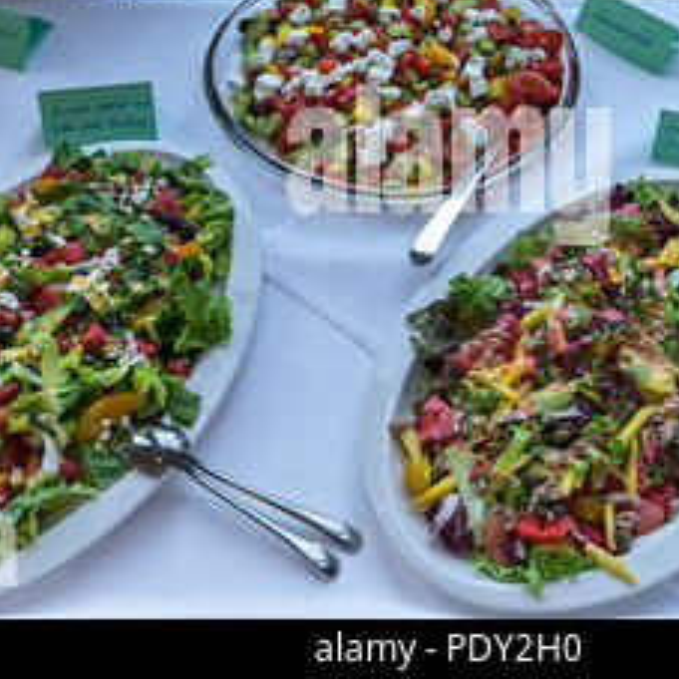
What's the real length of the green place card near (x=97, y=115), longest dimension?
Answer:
Maybe 0.11 meters.
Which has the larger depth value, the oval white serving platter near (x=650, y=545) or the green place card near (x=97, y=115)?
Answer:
The green place card, it's more distant.
